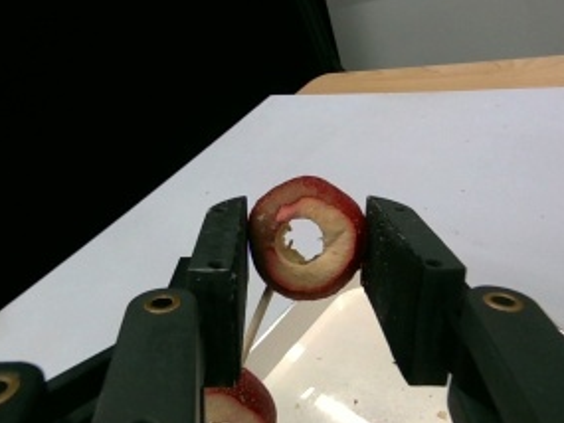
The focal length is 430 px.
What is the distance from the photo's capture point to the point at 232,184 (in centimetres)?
46.4

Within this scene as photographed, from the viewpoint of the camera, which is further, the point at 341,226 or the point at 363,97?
the point at 363,97

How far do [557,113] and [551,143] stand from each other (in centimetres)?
3.8

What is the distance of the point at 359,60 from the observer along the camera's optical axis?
151.8cm

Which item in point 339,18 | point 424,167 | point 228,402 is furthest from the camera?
point 339,18

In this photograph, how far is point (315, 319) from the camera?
26.5cm

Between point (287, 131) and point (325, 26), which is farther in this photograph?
point (325, 26)

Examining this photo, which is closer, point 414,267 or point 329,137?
point 414,267

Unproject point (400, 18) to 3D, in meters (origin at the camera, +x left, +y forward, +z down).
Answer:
(-0.374, 1.359, -0.611)

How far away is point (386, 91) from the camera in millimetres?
504

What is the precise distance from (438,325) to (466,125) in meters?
0.327

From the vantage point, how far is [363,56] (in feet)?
4.927

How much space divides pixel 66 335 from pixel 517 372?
1.307 ft

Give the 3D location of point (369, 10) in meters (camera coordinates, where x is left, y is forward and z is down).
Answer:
(-0.283, 1.400, -0.657)

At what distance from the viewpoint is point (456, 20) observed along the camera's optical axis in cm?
127.0

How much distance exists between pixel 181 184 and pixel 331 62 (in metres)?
1.041

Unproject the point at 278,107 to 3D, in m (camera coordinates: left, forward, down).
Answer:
(0.006, 0.586, -0.142)

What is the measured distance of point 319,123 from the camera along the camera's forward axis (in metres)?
0.489

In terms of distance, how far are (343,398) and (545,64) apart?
0.375m

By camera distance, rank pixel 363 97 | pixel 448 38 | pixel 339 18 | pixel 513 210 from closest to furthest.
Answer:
pixel 513 210 → pixel 363 97 → pixel 448 38 → pixel 339 18

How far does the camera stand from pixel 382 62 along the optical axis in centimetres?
147.4

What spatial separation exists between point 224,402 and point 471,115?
339mm

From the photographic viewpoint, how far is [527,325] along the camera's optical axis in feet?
0.212
